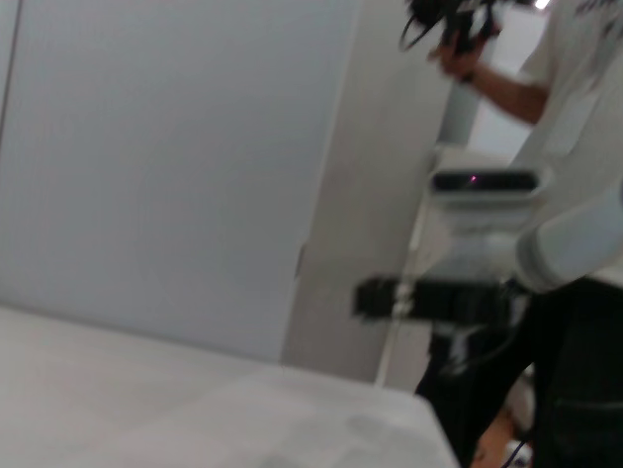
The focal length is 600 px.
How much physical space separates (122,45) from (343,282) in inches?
45.48

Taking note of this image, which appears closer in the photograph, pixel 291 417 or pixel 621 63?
pixel 291 417

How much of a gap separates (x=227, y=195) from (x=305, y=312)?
1.074 meters

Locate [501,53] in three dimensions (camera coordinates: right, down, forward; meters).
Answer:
(0.756, -0.717, 2.432)

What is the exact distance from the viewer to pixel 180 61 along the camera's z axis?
713 mm

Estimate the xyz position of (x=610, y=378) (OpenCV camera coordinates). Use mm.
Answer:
(442, 214, 904)

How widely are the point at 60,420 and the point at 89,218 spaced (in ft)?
0.948

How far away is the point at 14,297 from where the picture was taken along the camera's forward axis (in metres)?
0.753

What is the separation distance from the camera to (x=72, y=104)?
71.8 centimetres

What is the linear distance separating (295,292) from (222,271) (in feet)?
0.320

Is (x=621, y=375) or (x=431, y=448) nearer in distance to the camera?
(x=431, y=448)

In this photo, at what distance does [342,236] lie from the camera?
1.741 m

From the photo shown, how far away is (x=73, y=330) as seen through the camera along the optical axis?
73.4cm

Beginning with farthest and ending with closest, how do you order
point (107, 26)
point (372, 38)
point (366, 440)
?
1. point (372, 38)
2. point (107, 26)
3. point (366, 440)

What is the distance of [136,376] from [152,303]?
0.441 feet

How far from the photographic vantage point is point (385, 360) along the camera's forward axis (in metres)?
1.802

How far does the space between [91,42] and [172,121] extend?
12.8 cm

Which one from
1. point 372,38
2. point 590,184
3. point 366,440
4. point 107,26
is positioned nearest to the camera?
point 366,440

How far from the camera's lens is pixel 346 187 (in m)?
1.722

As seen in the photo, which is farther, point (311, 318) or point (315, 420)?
point (311, 318)

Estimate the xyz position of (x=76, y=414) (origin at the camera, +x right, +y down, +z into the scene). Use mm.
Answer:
(-209, 161, 538)

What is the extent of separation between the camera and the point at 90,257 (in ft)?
2.455

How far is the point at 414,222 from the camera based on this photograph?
1735 mm
